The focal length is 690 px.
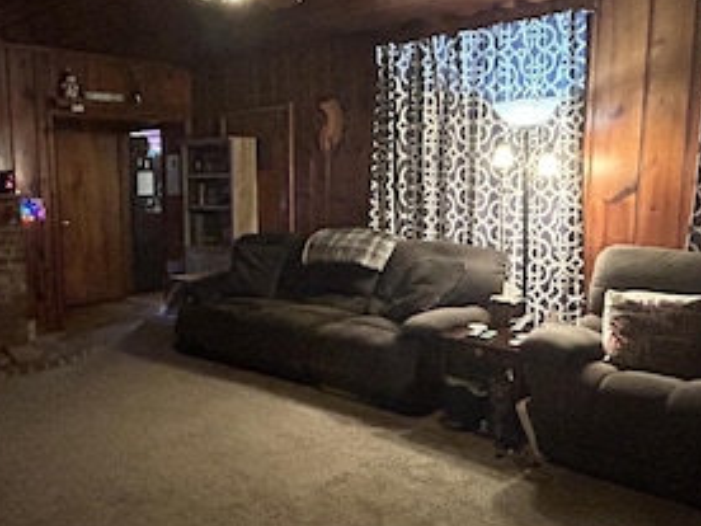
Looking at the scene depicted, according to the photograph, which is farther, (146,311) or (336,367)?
(146,311)

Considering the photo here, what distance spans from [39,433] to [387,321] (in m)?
2.06

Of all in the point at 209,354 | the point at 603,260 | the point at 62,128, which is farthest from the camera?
the point at 62,128

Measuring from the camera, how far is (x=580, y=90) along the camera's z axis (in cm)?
421

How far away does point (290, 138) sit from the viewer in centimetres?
559

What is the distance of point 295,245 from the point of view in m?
5.16

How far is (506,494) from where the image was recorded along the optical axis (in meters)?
2.89

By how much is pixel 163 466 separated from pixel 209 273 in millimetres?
2604

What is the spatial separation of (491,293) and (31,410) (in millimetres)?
2794

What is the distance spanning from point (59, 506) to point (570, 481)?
6.89ft

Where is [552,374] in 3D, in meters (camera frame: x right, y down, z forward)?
(0.85, 0.49, 3.15)

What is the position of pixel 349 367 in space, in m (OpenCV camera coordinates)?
(-0.04, 0.60, 3.95)

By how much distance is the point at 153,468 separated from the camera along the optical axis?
292cm

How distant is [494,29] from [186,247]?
3.16 meters

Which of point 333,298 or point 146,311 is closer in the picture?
point 333,298

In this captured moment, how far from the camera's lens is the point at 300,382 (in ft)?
14.1

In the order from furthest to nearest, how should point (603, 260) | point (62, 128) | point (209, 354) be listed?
point (62, 128)
point (209, 354)
point (603, 260)

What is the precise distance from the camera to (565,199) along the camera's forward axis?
4.33 meters

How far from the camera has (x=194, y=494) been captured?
2.71 metres

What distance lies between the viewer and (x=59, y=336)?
518 cm

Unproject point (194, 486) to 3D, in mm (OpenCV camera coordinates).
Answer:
(-663, 931, 2774)

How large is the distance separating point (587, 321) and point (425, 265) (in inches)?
42.0

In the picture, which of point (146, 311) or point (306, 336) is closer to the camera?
point (306, 336)
